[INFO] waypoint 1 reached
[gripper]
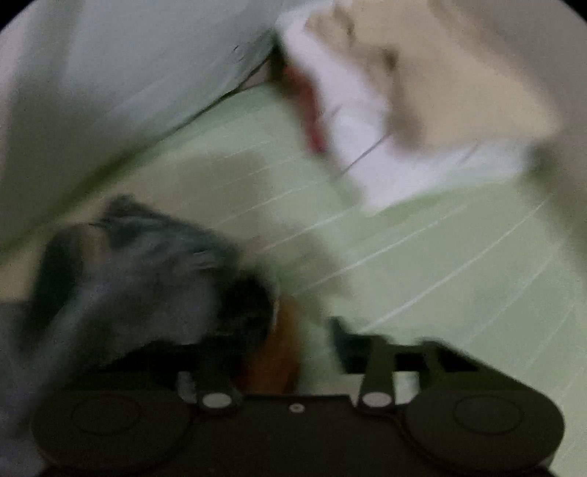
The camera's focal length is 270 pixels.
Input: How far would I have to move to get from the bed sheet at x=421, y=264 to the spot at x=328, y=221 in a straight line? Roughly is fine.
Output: The straight-line distance between the bed sheet at x=421, y=264 and the spot at x=328, y=221 is 0.09 meters.
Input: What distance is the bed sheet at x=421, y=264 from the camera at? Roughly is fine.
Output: The bed sheet at x=421, y=264 is at a depth of 0.21 meters.
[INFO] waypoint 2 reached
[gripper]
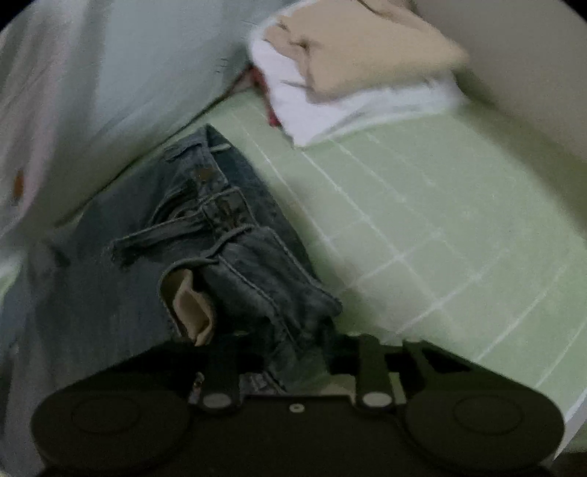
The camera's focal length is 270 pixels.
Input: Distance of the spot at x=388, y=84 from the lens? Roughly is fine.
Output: The spot at x=388, y=84 appears at a camera distance of 0.25 meters.
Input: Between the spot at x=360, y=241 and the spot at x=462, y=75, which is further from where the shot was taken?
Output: Looking at the spot at x=462, y=75 and the spot at x=360, y=241, the one further back is the spot at x=462, y=75.
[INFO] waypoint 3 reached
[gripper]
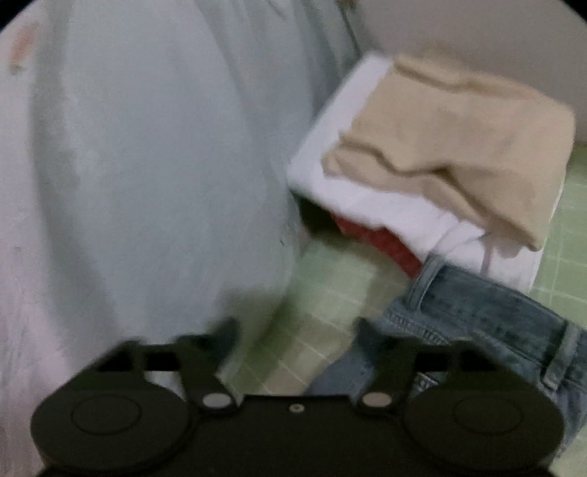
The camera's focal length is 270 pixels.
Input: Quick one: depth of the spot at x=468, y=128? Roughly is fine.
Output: From where the picture was taken, the spot at x=468, y=128 is about 0.20 meters away.
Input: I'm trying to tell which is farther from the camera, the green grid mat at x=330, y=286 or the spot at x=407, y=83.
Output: Between the green grid mat at x=330, y=286 and the spot at x=407, y=83, the more distant from the lens is the green grid mat at x=330, y=286.
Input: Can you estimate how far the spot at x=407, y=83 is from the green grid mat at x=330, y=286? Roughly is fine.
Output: The distance of the green grid mat at x=330, y=286 from the spot at x=407, y=83 is about 0.28 meters.
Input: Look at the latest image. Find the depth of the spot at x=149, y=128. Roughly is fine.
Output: The distance between the lens and the spot at x=149, y=128 is 0.20 meters.
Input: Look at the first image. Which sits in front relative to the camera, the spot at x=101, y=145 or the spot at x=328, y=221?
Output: Between the spot at x=328, y=221 and the spot at x=101, y=145, the nearer to the camera turns out to be the spot at x=328, y=221.
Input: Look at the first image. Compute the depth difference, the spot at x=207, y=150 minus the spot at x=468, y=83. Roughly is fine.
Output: The distance from the camera to the spot at x=207, y=150 minus the distance to the spot at x=468, y=83 comes out to 0.13 meters.
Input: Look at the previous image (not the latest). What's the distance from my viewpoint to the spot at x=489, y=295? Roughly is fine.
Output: The photo places the spot at x=489, y=295 at a depth of 0.16 meters.
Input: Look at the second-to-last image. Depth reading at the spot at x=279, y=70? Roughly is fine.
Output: Seen from the camera, the spot at x=279, y=70 lies at a depth of 0.30 meters.
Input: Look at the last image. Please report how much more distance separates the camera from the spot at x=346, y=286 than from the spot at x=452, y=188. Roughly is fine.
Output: The spot at x=346, y=286 is more remote from the camera than the spot at x=452, y=188 by 0.14 meters.
